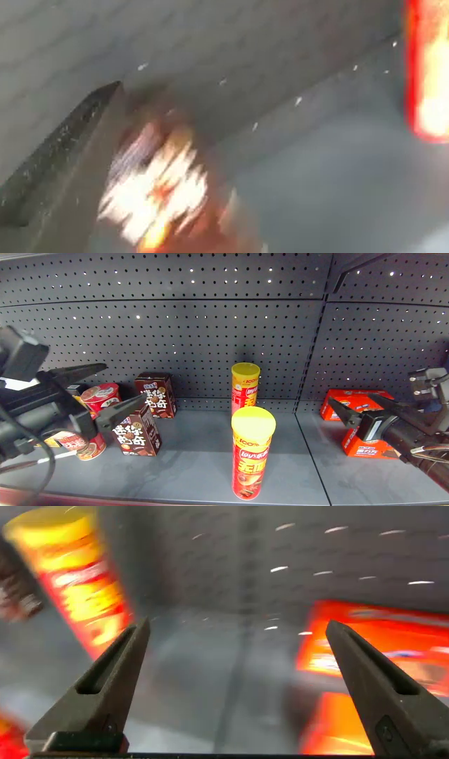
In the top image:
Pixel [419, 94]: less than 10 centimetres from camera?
No.

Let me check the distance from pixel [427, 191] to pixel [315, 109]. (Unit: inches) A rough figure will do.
5

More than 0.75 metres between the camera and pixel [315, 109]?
No.

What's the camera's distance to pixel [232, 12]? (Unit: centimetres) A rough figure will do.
31

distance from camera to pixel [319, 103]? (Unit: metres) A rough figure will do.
0.41

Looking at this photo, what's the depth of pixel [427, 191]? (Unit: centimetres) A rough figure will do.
34

